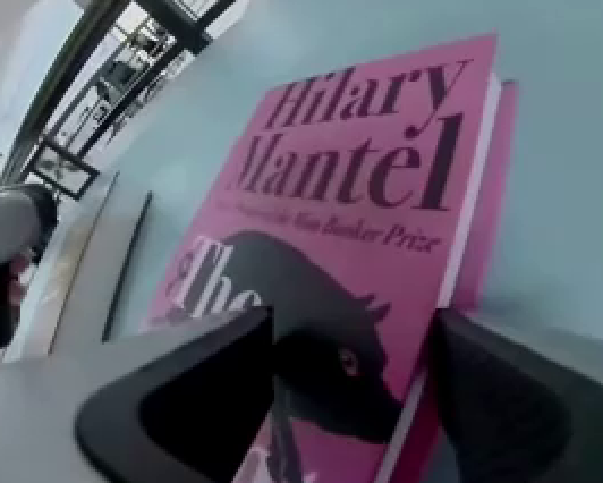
(1) Does the gap between the lens and the pink book at (359, 153) exceed 4 inches? (Y/N)
If it isn't there, say "N/A".
Solution: Y.
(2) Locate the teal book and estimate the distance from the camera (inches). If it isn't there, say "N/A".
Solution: N/A
(3) How far is it from pixel (411, 368) over to pixel (517, 157)? (in inches) Digits only.
Solution: 3.5
